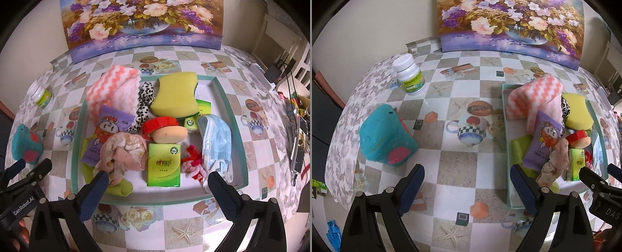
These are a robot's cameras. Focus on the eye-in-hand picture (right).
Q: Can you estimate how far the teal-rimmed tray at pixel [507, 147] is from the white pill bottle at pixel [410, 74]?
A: 252 millimetres
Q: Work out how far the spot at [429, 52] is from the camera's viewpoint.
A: 388 millimetres
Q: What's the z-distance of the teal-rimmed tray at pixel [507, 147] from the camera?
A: 181 millimetres
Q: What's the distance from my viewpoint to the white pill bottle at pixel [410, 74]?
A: 225 millimetres
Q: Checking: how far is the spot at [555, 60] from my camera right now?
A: 311 millimetres
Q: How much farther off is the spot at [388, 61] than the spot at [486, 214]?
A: 263 millimetres
